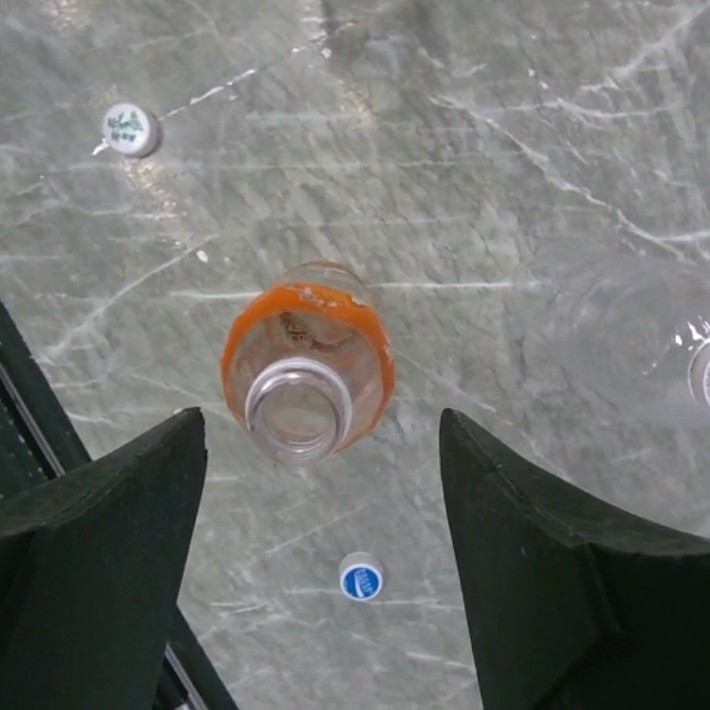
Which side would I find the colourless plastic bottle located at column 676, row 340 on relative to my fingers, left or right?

right

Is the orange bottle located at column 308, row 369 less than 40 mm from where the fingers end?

yes

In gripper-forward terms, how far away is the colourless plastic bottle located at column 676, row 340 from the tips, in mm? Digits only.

51

